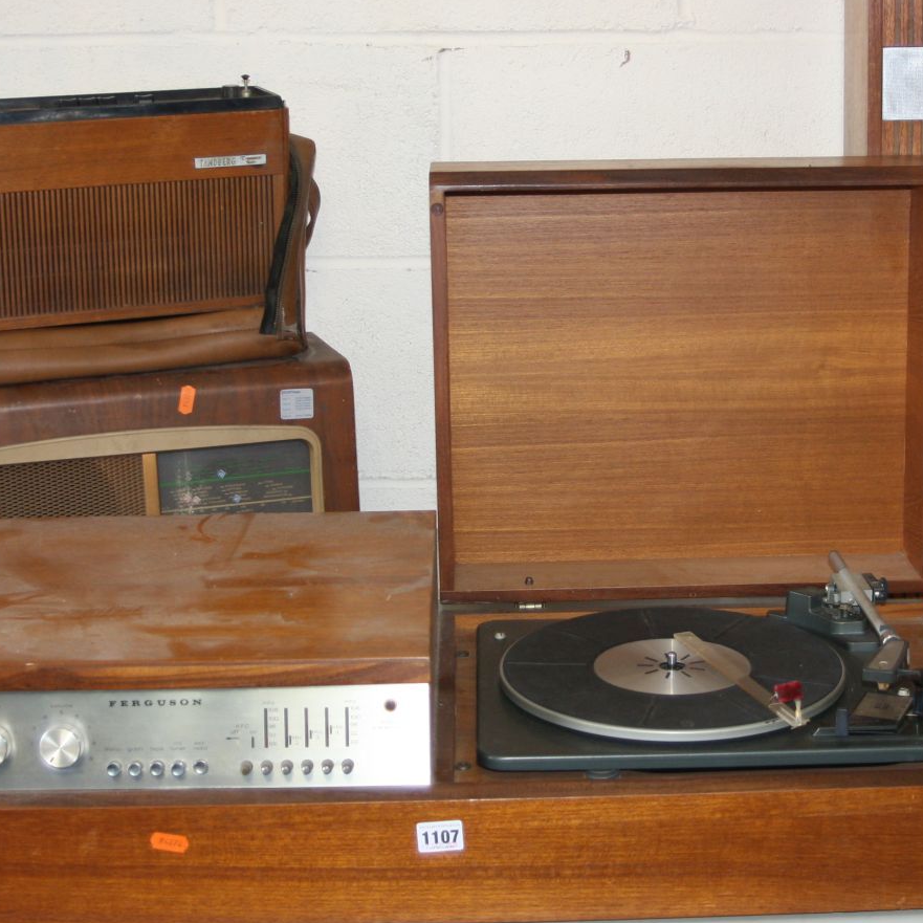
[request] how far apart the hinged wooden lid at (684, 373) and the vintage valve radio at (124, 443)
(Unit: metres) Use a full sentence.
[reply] The real-world distance between the hinged wooden lid at (684, 373) and the vintage valve radio at (124, 443) is approximately 0.48 m.
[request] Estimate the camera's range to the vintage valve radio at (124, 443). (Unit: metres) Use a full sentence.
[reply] The z-distance from the camera to the vintage valve radio at (124, 443) is 2.23 m.
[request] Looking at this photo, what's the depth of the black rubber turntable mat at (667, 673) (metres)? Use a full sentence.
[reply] From where the picture was taken, the black rubber turntable mat at (667, 673) is about 2.03 m away.
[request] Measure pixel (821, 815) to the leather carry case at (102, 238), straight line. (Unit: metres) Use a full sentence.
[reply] Measured in 3D, the distance from pixel (821, 815) to the leather carry case at (102, 238) is 0.78 m.
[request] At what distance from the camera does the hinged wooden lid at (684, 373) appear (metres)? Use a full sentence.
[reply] The hinged wooden lid at (684, 373) has a depth from the camera of 2.31 m.
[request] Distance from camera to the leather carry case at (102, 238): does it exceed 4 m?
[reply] no
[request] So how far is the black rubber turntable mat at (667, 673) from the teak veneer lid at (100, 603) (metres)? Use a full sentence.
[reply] The black rubber turntable mat at (667, 673) and the teak veneer lid at (100, 603) are 0.42 m apart.
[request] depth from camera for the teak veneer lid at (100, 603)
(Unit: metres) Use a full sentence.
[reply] The distance from the camera to the teak veneer lid at (100, 603) is 2.00 m.
